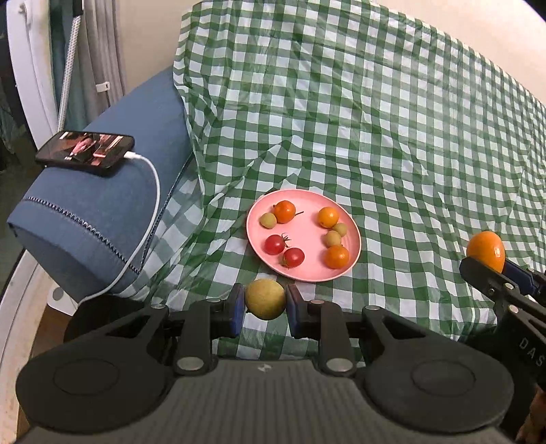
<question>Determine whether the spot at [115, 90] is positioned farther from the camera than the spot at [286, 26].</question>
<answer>yep</answer>
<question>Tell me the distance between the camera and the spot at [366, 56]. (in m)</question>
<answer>0.57 m</answer>
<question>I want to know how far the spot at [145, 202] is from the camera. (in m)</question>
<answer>0.32 m</answer>
